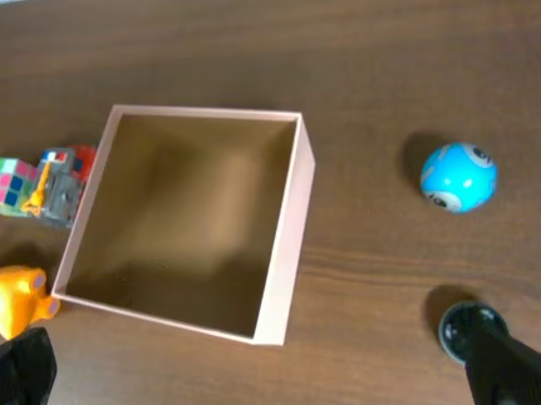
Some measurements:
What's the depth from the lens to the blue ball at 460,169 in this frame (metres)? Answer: 0.333 metres
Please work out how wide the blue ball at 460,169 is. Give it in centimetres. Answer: 5.9 centimetres
